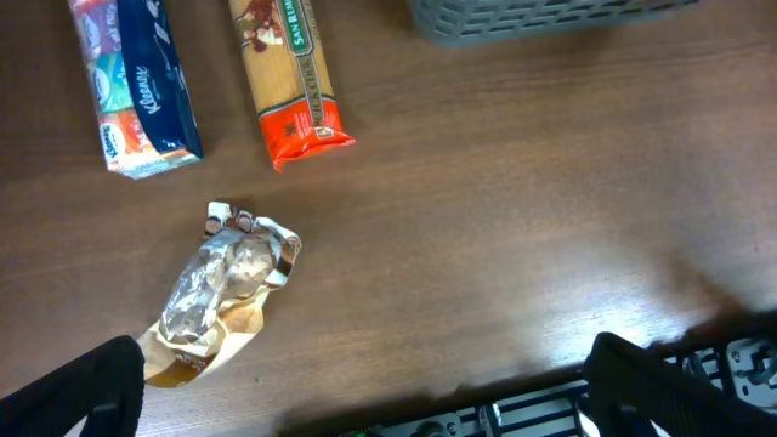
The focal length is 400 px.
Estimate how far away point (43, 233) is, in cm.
40.0
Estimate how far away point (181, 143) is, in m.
0.37
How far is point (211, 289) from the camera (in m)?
0.36
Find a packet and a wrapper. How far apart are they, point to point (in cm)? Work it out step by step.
Packet: at (149, 138), depth ≈ 35.7 cm
Wrapper: at (209, 323), depth ≈ 35.8 cm
Difference across the image ≈ 17.7 cm
Depth difference = 35.8 − 35.7 = 0.1 cm
Total distance = √(difference across the image² + depth difference²) = √(17.7² + 0.1²) = 17.7 cm
